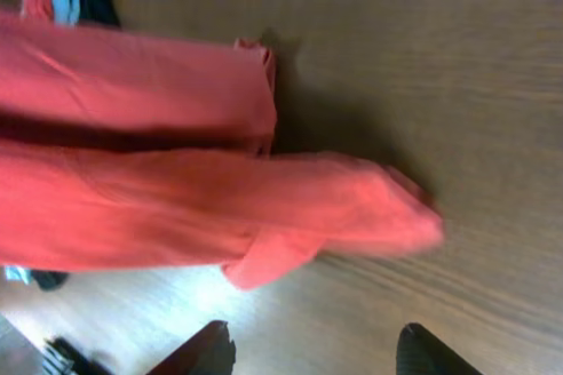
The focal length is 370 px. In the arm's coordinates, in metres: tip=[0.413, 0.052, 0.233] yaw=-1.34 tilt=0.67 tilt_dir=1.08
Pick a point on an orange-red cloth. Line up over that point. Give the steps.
Orange-red cloth: pixel (119, 137)
Where the gripper would land: (466, 246)
Gap right in the image ≈ -0.229 m
Gap up in the image ≈ 0.085 m
Image right, in the arm's axes = (cos(yaw), sin(yaw)) = (cos(-1.34), sin(-1.34)) = (0.229, -0.973)
Image up, in the arm's axes = (-sin(yaw), cos(yaw)) = (0.973, 0.229)
Move = gap right · image right + gap up · image up = -0.229 · (0.229, -0.973) + 0.085 · (0.973, 0.229) = (0.030, 0.242) m
New position = tip + move = (0.413, 0.052) + (0.030, 0.242) = (0.443, 0.294) m
Length of the move = √(0.030² + 0.242²) = 0.244 m
Lined up before the move (within 0.02 m)? 0.244 ≥ 0.02, so no
